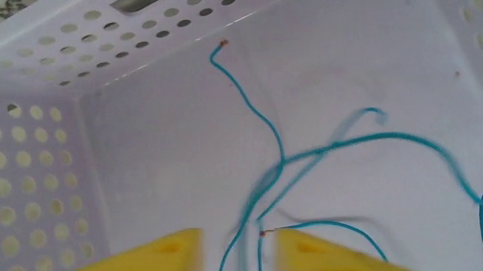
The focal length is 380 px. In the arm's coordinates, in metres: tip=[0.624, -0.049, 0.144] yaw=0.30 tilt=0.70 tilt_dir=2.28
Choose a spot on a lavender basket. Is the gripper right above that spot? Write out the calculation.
Lavender basket: at (27, 187)
Where the gripper would land: (308, 206)
Error right in the picture ≈ -0.144 m
Error up in the picture ≈ 0.011 m
Picture right, in the arm's axes = (cos(yaw), sin(yaw)) = (cos(0.30), sin(0.30)) = (0.955, 0.296)
Picture up, in the arm's axes = (-sin(yaw), cos(yaw)) = (-0.296, 0.955)
Move = error right × picture right + error up × picture up = -0.144 × (0.955, 0.296) + 0.011 × (-0.296, 0.955) = (-0.141, -0.032) m
New position = tip + move = (0.624, -0.049) + (-0.141, -0.032) = (0.483, -0.081) m
Distance to move = √((-0.141)² + (-0.032)²) = 0.145 m
Lined up (within 0.02 m)? 0.145 ≥ 0.02, so no
